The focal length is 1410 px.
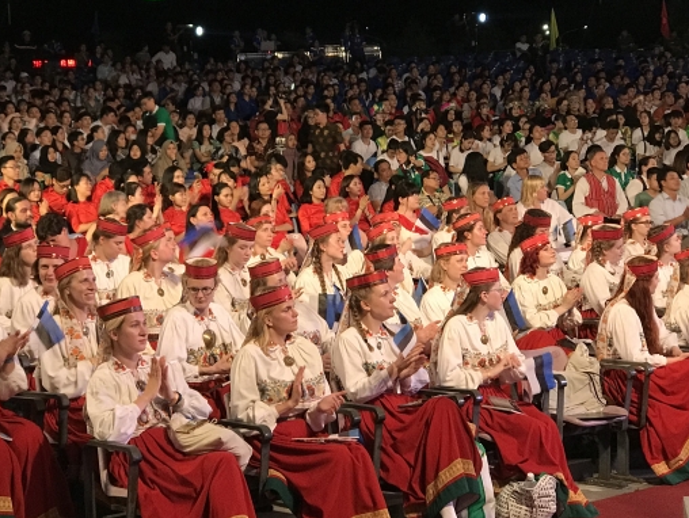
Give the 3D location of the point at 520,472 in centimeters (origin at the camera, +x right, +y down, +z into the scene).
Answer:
(94, 115, 765)

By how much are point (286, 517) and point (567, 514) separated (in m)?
1.57

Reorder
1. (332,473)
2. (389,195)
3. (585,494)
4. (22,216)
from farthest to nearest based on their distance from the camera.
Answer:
(389,195), (22,216), (585,494), (332,473)

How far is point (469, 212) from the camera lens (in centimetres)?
1170

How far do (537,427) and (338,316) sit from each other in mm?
2234

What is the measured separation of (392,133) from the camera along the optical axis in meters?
16.7

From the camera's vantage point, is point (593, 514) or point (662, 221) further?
point (662, 221)

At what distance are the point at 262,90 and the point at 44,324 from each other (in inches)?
513

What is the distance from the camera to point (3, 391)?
6.91 metres

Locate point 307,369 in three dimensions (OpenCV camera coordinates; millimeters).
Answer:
(-187, 554, 7104)

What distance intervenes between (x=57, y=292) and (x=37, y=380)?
56cm

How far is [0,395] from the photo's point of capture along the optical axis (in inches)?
272

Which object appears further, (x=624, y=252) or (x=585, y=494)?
(x=624, y=252)

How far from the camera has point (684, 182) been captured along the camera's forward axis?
14195 millimetres

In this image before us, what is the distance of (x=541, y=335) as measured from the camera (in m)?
8.94

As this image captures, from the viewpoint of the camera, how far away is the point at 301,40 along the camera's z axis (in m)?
27.9

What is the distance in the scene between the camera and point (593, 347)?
9.17m

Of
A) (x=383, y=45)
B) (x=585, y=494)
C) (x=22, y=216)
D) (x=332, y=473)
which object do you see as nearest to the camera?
(x=332, y=473)

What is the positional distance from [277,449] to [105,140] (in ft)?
29.4

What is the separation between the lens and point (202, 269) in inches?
297

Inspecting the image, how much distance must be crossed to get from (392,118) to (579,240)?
713 centimetres

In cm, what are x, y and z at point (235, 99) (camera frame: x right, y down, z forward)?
(-145, -212, 1868)
